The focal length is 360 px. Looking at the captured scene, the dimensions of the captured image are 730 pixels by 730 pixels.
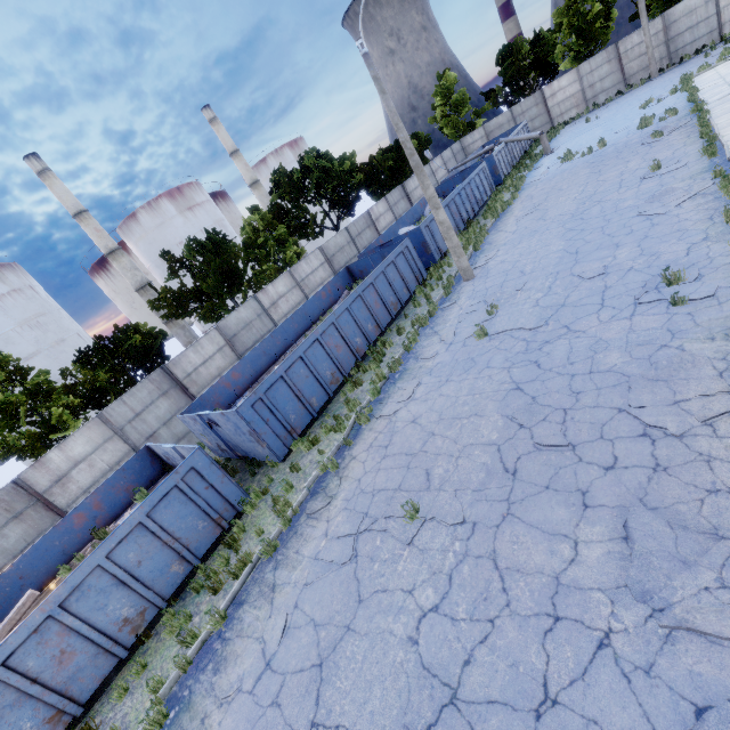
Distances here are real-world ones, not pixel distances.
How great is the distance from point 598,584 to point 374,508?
13.4 feet

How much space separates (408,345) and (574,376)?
5835 millimetres

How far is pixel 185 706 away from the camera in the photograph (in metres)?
6.21

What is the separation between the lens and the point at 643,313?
315 inches

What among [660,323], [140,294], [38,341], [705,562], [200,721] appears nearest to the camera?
[705,562]

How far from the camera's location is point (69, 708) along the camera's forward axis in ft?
22.7

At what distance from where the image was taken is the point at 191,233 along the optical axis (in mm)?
47562

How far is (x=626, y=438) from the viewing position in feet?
19.2

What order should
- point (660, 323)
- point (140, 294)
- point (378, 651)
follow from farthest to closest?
point (140, 294) → point (660, 323) → point (378, 651)

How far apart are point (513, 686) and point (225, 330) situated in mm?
16697

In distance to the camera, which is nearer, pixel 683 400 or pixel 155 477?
pixel 683 400

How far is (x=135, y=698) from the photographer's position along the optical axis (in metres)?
6.91

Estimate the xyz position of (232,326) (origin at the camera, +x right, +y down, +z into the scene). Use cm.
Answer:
(-650, -187, 1784)

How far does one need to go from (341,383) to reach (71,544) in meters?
9.24

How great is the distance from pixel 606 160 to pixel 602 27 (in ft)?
80.5

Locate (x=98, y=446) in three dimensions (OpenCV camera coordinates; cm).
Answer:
(-982, 301, 1346)

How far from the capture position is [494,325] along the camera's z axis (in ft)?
35.6

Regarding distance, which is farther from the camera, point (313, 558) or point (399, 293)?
point (399, 293)

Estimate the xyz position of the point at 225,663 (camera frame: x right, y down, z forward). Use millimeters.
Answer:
(-2481, 5296, 6480)

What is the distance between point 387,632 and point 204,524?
5.71 m

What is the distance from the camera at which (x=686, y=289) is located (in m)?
7.84

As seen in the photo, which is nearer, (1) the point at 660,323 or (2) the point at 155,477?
(1) the point at 660,323

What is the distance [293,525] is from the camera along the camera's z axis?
27.9 feet
